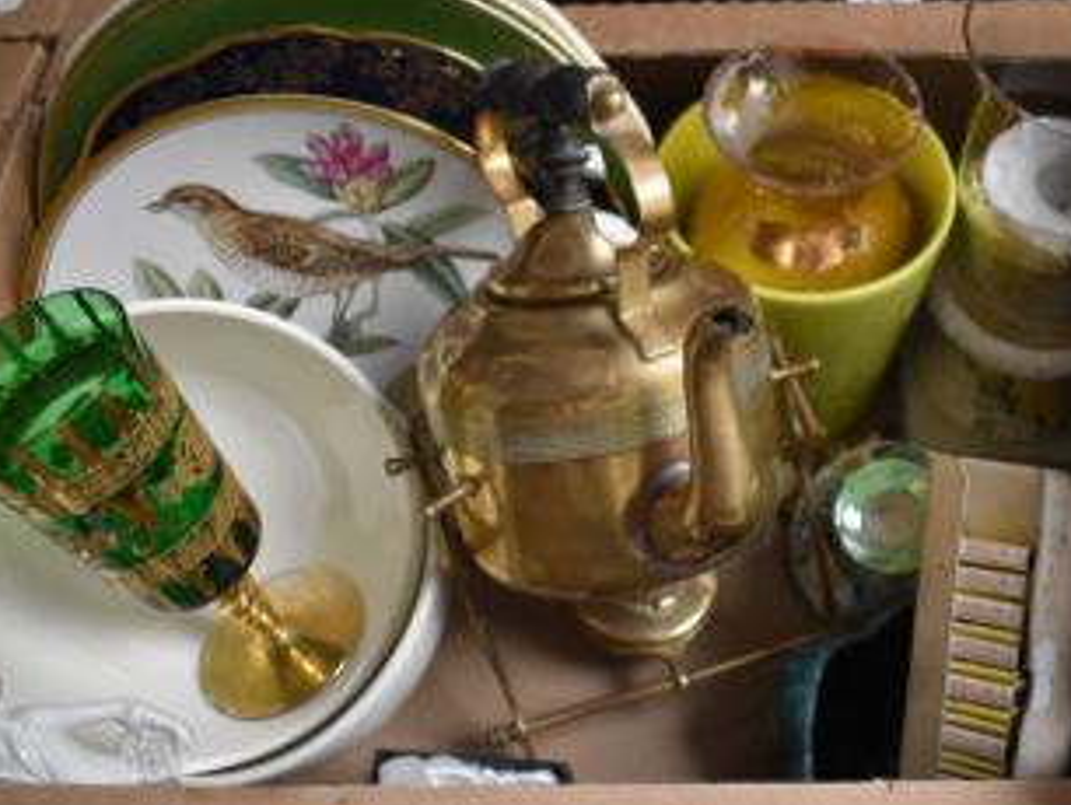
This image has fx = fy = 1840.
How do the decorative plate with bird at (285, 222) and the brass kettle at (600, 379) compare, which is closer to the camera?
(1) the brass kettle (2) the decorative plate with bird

(1)

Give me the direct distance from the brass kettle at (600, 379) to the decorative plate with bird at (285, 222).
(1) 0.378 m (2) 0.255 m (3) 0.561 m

(2)

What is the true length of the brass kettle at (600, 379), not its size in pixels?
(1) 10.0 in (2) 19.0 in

(1)

